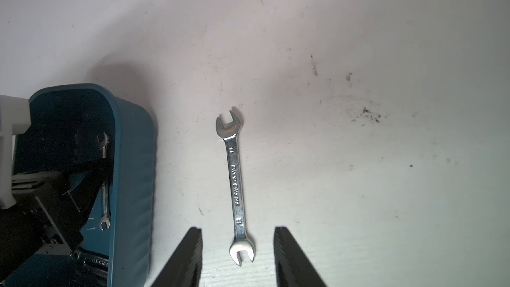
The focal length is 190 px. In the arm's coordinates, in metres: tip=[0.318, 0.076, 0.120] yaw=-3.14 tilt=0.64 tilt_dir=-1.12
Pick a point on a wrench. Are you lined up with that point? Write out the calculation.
Wrench: at (228, 131)
Spot straight below the gripper: (268, 191)
Gap right in the image ≈ -0.043 m
Gap up in the image ≈ 0.059 m
Image right, in the arm's axes = (cos(yaw), sin(yaw)) = (cos(-3.14), sin(-3.14)) = (-1.000, -0.002)
Image up, in the arm's axes = (-sin(yaw), cos(yaw)) = (0.002, -1.000)
Move = gap right × image right + gap up × image up = -0.043 × (-1.000, -0.002) + 0.059 × (0.002, -1.000) = (0.043, -0.059) m
Target = tip + move = (0.318, 0.076) + (0.043, -0.059) = (0.361, 0.017) m
Distance to move = √(0.043² + (-0.059)²) = 0.073 m
Lined up (within 0.02 m)? 0.073 ≥ 0.02, so no
